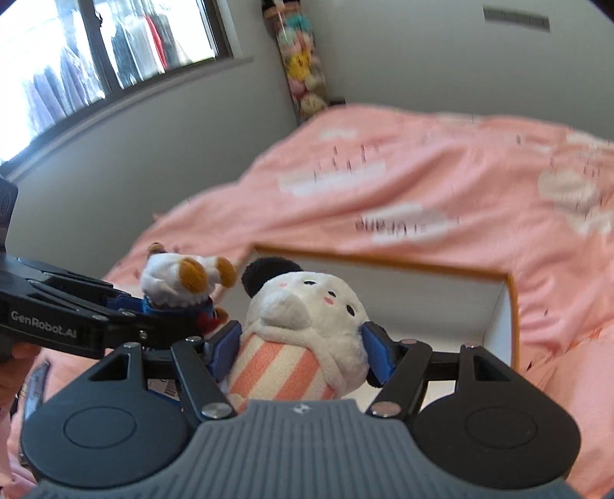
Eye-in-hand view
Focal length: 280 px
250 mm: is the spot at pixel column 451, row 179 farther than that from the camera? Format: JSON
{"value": true}
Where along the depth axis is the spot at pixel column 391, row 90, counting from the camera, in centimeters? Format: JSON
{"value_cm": 165.3}
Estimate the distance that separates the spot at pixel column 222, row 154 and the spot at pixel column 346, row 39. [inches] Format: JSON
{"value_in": 46.3}
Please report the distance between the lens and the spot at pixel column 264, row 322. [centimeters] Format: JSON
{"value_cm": 13.0}
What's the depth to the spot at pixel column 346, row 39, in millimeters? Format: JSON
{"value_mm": 1535}
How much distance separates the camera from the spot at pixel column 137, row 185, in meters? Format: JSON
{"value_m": 1.251}
